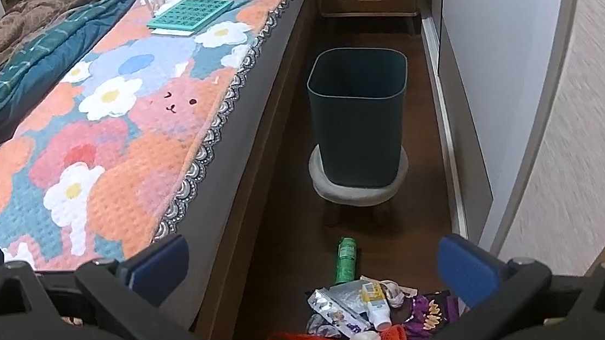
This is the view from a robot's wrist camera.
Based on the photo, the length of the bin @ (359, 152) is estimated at 34.7 cm.
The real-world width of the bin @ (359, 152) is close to 19.9 cm.
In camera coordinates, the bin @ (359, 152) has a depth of 93.8 cm.
